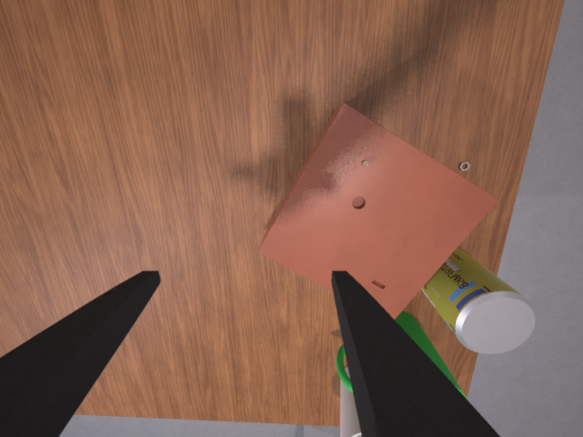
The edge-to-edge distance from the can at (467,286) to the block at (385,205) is 24 mm.
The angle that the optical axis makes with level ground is 72 degrees.
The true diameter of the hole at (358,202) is 13 mm.
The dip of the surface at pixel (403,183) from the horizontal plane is 0 degrees.
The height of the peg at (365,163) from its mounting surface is 7 mm.
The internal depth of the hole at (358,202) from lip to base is 10 mm.
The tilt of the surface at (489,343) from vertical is 90 degrees.
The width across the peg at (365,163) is 5 mm.
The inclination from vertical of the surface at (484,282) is 0 degrees.
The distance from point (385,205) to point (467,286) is 119 mm.
